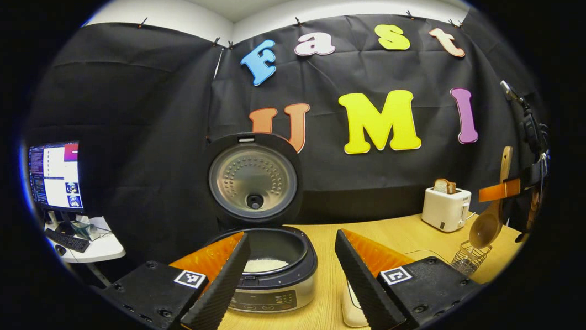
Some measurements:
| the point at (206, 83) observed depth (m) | 0.898 |
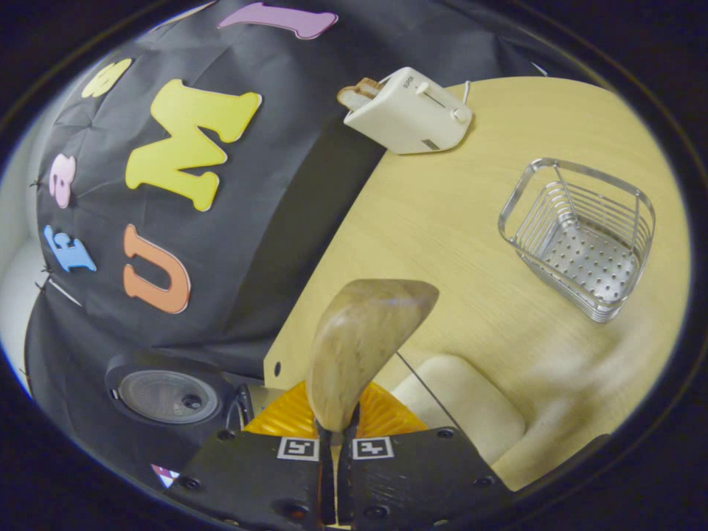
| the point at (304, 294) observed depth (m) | 0.694 |
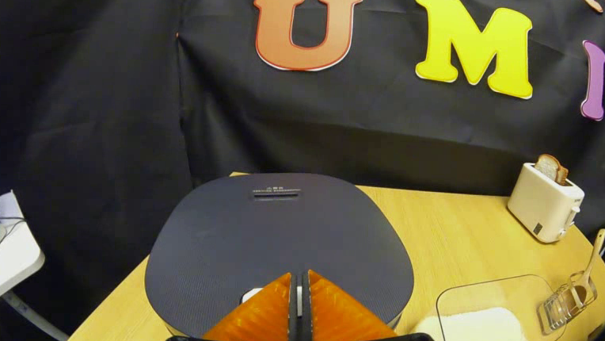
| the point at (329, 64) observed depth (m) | 0.605 |
